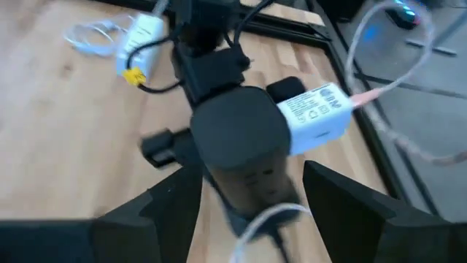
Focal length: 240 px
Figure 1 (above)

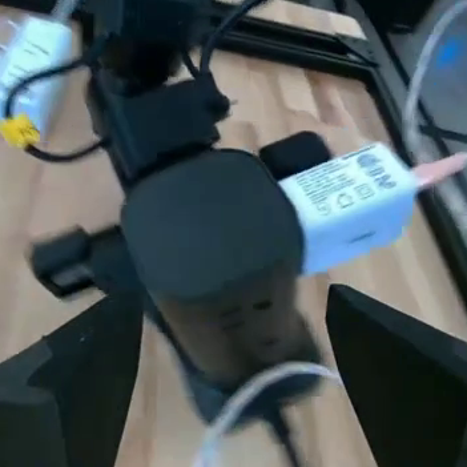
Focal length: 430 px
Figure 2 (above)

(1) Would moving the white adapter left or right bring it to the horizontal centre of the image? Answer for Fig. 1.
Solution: left
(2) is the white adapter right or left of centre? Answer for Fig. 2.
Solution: right
